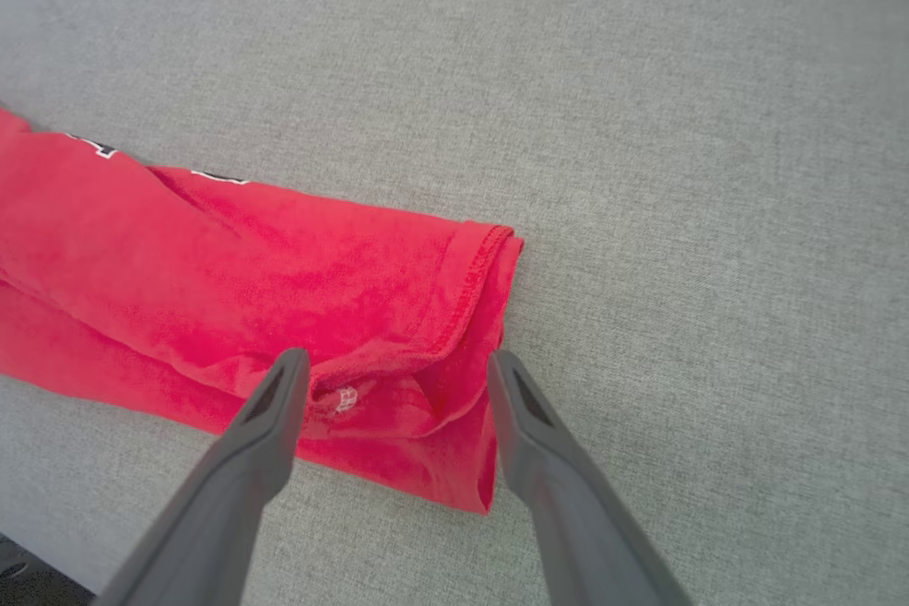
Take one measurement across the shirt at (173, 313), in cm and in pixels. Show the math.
Real size ≈ 11.9 cm
Edges: (147, 412), (211, 175)
Size in the image = √((211 − 147)² + (412 − 175)²) = 245 px
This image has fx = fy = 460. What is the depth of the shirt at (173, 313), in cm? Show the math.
Distance = focal length × real size / size in the image = 460 × 11.9 / 245 = 22.3 cm
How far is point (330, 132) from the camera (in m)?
0.24
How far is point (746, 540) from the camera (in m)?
0.15
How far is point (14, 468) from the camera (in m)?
0.23
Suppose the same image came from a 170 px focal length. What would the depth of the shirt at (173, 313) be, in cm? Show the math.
Distance = focal length × real size / size in the image = 170 × 11.9 / 245 = 8.3 cm
